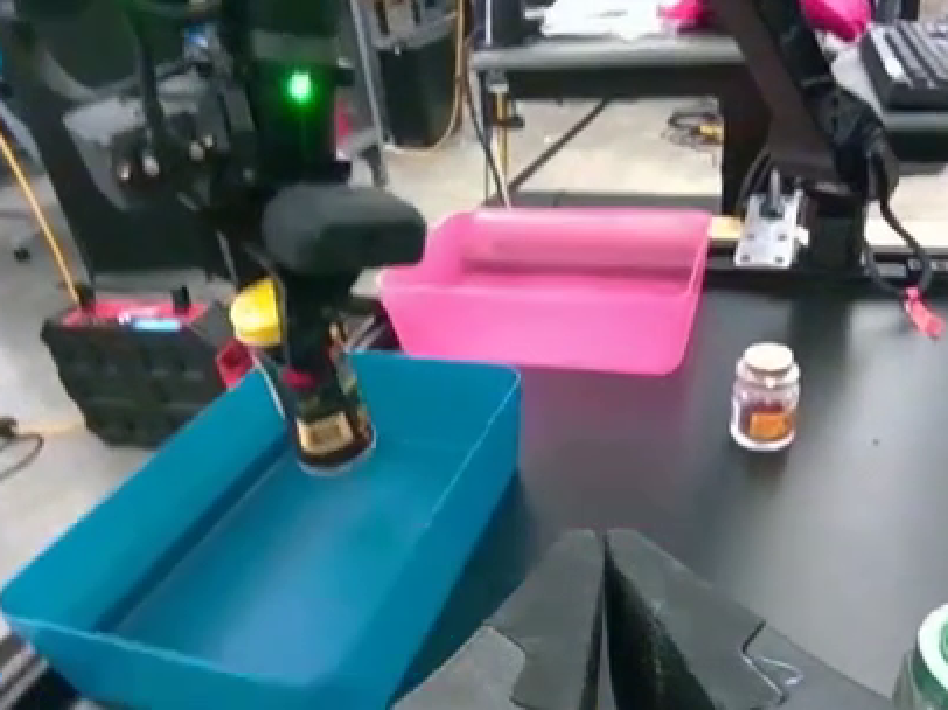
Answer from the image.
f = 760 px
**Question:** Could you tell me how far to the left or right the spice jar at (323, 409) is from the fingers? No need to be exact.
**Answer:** 0.13 metres left.

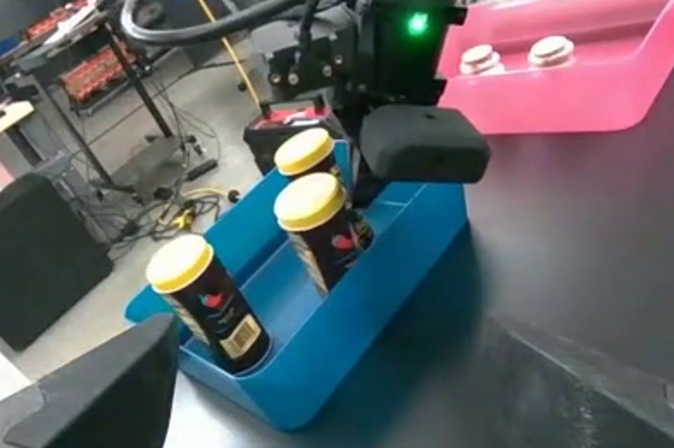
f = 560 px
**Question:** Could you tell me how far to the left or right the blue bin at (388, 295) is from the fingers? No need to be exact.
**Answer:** 0.07 metres right.

